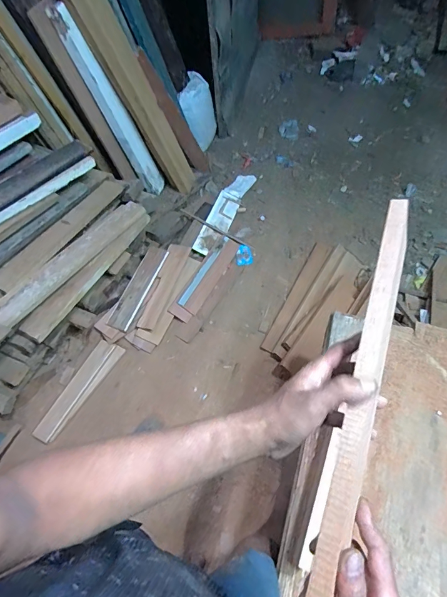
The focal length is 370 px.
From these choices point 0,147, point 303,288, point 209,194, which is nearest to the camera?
point 0,147

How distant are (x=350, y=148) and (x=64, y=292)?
2.033 metres

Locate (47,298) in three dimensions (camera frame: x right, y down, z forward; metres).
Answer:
(-0.622, -0.002, 1.313)

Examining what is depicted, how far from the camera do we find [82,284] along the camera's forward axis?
55.10 inches

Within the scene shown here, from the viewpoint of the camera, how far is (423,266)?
1755 mm

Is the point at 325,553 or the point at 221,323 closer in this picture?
the point at 325,553

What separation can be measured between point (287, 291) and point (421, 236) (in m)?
0.799

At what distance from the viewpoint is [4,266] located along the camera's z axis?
134.9 centimetres

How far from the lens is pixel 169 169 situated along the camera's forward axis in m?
1.955

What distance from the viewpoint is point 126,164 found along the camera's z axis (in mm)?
1862

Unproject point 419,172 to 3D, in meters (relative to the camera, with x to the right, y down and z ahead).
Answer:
(1.194, -0.767, 2.231)

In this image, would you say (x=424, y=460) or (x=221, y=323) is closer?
(x=424, y=460)

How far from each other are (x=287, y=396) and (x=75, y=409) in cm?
136.4

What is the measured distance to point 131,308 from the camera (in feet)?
5.445

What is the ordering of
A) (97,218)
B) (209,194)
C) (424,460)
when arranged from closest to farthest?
(424,460)
(97,218)
(209,194)

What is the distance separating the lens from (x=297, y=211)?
6.644 feet

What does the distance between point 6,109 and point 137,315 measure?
91.5 centimetres

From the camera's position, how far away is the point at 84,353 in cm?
159.9

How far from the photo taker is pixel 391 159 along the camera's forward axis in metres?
2.325

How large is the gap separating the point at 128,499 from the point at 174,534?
112.5cm

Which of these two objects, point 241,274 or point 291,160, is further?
point 291,160

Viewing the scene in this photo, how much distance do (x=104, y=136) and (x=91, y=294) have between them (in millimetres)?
809

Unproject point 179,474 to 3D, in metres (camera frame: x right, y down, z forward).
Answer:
(-0.043, 0.170, 0.361)
